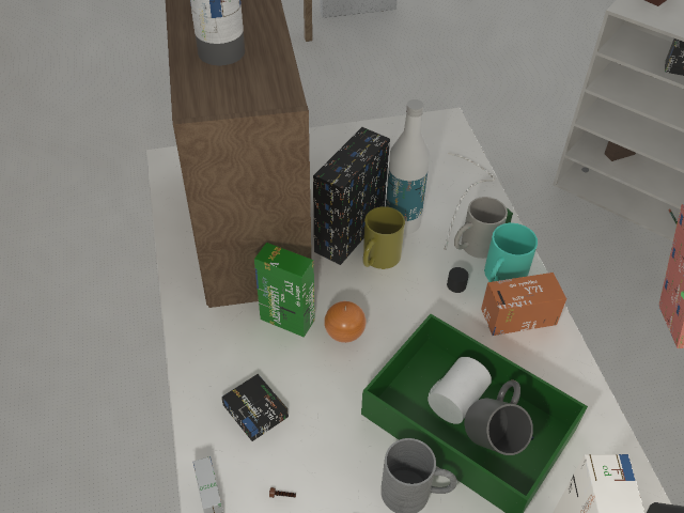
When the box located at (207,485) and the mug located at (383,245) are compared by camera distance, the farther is the mug.
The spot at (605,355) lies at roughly 230 centimeters from the camera.
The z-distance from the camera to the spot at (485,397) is 133 centimeters.
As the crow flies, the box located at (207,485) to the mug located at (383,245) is 56 centimeters.
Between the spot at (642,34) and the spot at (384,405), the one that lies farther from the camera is the spot at (642,34).
